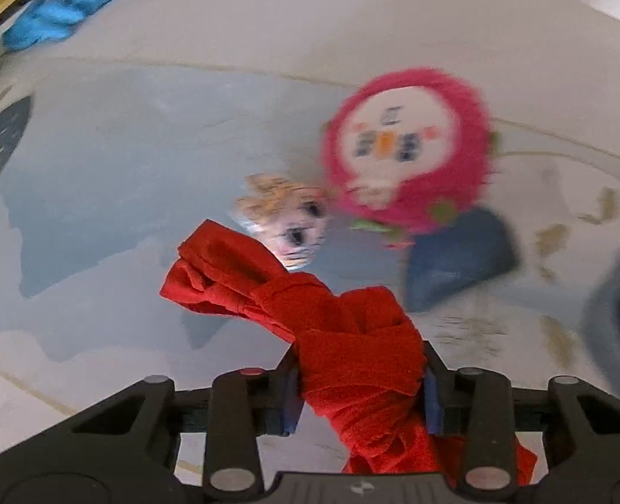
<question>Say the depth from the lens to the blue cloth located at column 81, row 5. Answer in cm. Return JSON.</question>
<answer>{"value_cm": 41.6}</answer>
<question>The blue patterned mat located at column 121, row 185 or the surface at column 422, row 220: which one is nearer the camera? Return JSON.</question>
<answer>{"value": "surface at column 422, row 220"}</answer>
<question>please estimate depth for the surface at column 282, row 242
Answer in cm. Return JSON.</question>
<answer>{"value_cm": 23.9}</answer>
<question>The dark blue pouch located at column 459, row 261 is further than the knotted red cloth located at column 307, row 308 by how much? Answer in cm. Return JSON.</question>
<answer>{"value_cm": 11.6}</answer>
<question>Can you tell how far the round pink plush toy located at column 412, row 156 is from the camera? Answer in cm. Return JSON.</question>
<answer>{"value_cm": 20.8}</answer>
